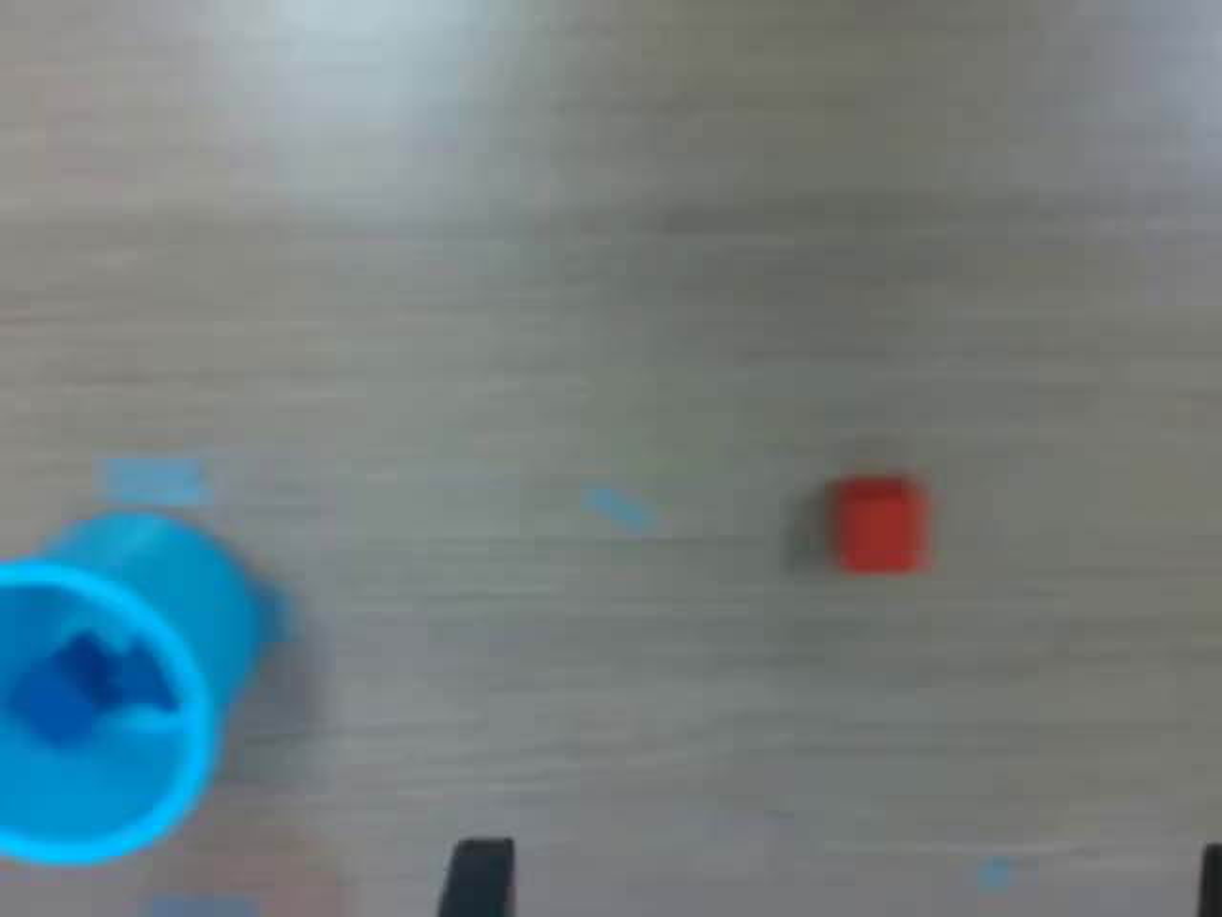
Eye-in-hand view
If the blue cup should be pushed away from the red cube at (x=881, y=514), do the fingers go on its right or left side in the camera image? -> right
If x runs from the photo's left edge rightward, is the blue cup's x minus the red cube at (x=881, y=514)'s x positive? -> no
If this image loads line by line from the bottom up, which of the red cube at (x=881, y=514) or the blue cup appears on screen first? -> the blue cup
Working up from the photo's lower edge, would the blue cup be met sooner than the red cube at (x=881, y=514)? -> yes
